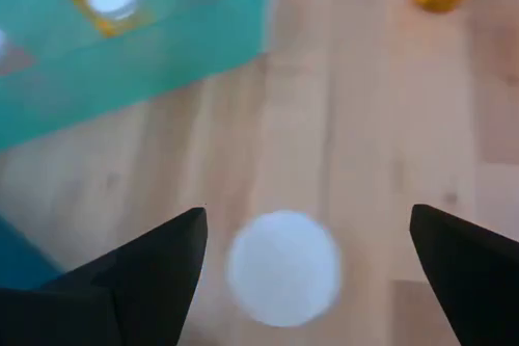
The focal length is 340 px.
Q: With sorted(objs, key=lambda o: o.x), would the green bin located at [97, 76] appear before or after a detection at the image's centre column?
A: before
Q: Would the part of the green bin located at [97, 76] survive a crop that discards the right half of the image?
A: yes
